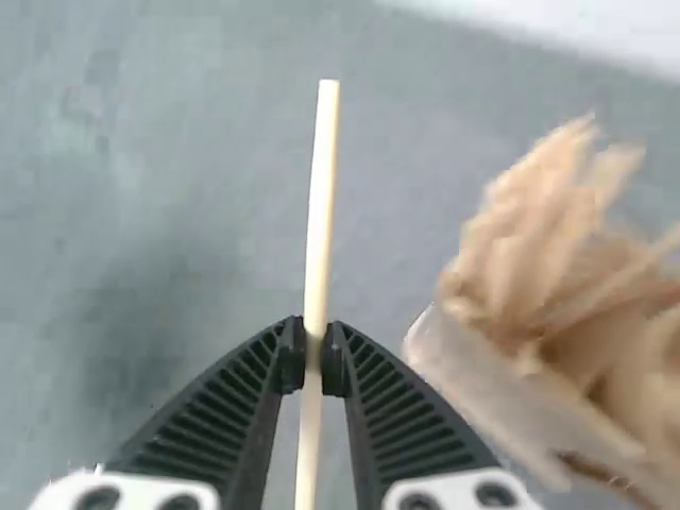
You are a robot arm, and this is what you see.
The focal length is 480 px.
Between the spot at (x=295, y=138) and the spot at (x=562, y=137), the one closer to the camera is the spot at (x=562, y=137).
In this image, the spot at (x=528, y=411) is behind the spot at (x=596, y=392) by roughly 1.3 in.
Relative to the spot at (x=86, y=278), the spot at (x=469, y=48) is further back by 2.3 in.
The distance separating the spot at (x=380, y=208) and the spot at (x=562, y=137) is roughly 8.0 in.
